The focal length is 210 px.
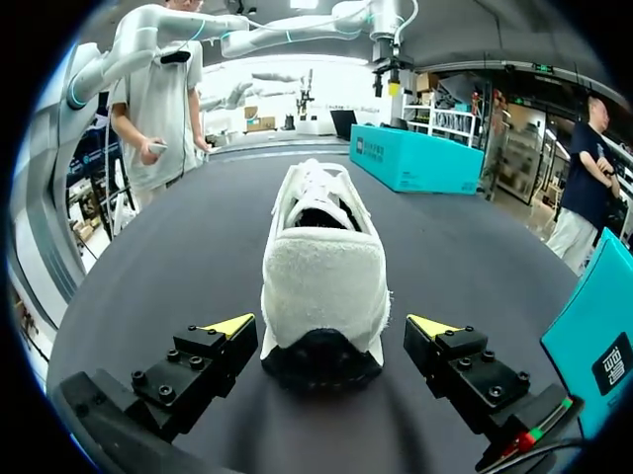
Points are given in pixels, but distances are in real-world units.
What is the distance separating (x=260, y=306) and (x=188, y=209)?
0.33 m

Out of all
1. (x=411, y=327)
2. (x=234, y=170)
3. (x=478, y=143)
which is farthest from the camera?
(x=478, y=143)

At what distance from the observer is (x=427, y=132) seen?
3.55 metres

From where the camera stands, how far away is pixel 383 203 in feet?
1.31

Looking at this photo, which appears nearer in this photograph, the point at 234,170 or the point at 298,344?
the point at 298,344

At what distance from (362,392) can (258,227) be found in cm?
26.5

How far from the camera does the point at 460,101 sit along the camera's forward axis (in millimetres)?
2250

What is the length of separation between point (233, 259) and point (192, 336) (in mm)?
186

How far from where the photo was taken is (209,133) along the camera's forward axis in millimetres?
3297

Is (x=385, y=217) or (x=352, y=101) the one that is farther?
(x=352, y=101)

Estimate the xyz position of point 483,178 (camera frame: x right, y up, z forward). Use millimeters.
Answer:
(2383, 1025, 2533)

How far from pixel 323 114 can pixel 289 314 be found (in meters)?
4.46

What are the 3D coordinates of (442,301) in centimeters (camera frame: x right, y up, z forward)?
(11.8, -6.3, 19.3)

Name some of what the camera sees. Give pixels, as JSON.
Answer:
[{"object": "shoe", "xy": [321, 248]}]

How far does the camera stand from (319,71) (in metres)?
3.26

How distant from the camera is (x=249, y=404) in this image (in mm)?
106

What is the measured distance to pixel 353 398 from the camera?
0.12 meters

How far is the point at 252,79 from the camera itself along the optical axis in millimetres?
1059
